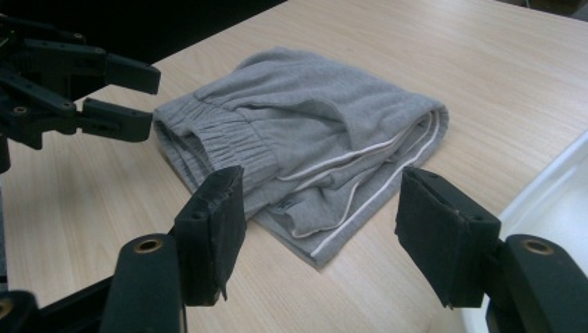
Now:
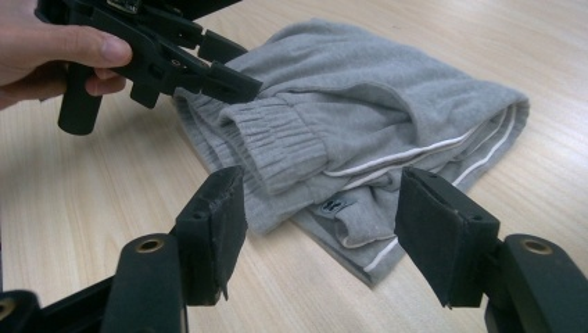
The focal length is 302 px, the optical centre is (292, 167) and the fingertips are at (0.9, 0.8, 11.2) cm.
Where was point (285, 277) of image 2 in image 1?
[248, 267]
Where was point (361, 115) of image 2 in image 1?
[309, 128]
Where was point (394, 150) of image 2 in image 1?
[334, 155]
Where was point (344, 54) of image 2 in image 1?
[297, 76]
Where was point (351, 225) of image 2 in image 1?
[297, 218]
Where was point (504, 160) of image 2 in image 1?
[433, 157]
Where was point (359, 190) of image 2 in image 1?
[308, 190]
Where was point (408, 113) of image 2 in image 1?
[344, 123]
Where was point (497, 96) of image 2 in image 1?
[417, 105]
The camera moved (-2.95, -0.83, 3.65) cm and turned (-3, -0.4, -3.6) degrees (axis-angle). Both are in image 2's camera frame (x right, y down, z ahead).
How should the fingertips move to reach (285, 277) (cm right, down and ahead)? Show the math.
Same point in image 1: (248, 267)
Lens distortion: small
With the camera's turn undone = (248, 267) rotated by (3, 0.4, 3.6) degrees = (245, 247)
Disparity in x = 245 - 285 = -40 px
Pixels from centre = 245 - 292 = -47 px
Depth = (focal length · move right - pixels from centre · move ahead) / disparity = (302 · (-2.95) - (-47) · 3.65) / (-40) = (-890.9 - (-171.55)) / (-40) = -719.35 / (-40) = 18.0 cm
Right of the camera = (x - centre x) · depth / focal length = (285 - 292) · 18.0 / 302 = -0.4 cm
Down from the camera = (y - centre y) · depth / focal length = (277 - 167) · 18.0 / 302 = 6.6 cm
From the fingertips = (right, down, depth) - fingertips = (-0.4, 6.6, 18.0) - (0.9, 0.8, 11.2) = (-1.3, 5.8, 6.8) cm
Between the fingers? no
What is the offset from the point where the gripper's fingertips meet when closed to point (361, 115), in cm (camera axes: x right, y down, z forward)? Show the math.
Same point in image 1: (309, 128)
Lens distortion: small
With the camera's turn undone = (309, 128) rotated by (3, 0.4, 3.6) degrees = (314, 113)
Disparity in x = 314 - 361 = -47 px
Pixels from centre = 314 - 292 = 22 px
Depth = (focal length · move right - pixels from centre · move ahead) / disparity = (302 · (-2.95) - 22 · 3.65) / (-47) = (-890.9 - 80.3) / (-47) = -971.2 / (-47) = 20.7 cm
Right of the camera = (x - centre x) · depth / focal length = (361 - 292) · 20.7 / 302 = 4.7 cm
Down from the camera = (y - centre y) · depth / focal length = (115 - 167) · 20.7 / 302 = -3.6 cm
From the fingertips = (right, down, depth) - fingertips = (4.7, -3.6, 20.7) - (0.9, 0.8, 11.2) = (3.8, -4.4, 9.5) cm
Between the fingers? no
